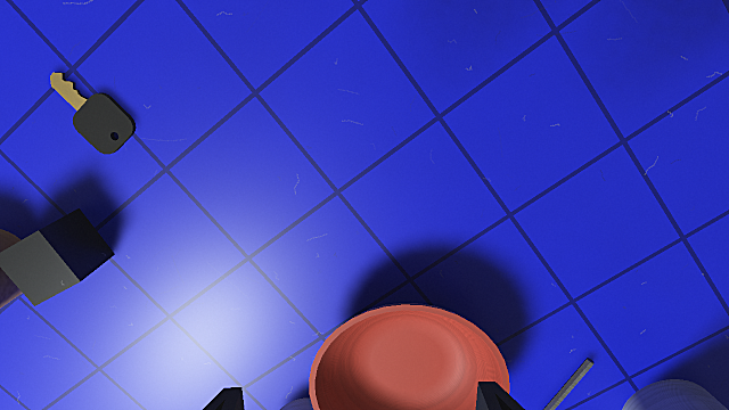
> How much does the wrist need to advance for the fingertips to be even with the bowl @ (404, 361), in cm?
10.5 cm from the fingertips.
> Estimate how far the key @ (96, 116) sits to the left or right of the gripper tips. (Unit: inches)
Close to 4.8 in left.
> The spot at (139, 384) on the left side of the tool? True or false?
True.
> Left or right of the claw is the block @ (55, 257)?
I'm going with left.
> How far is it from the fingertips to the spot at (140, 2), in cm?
I estimate 18.5 cm.
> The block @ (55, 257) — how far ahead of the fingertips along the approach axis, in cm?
About 9.1 cm along the axis.
